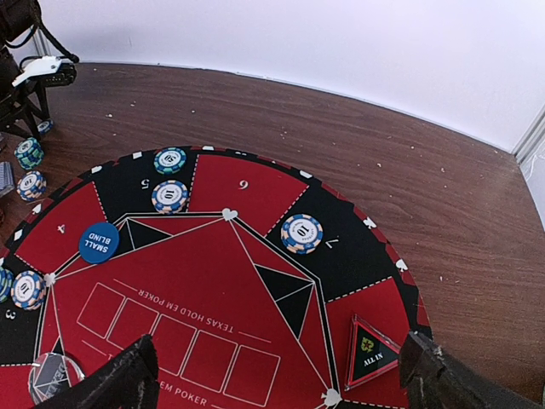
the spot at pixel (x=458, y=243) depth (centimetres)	30.8
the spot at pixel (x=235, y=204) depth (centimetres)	30.9
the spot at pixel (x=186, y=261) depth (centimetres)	26.2
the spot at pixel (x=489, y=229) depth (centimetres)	32.7
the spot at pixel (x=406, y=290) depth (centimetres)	26.3
